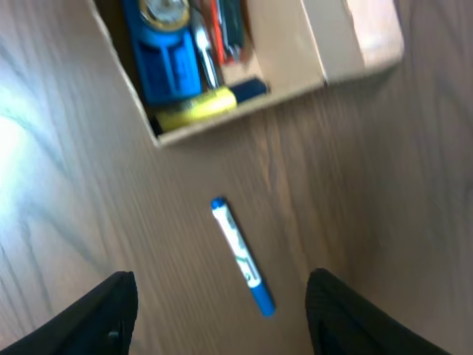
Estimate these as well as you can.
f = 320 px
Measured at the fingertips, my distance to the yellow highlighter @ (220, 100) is 233 mm.
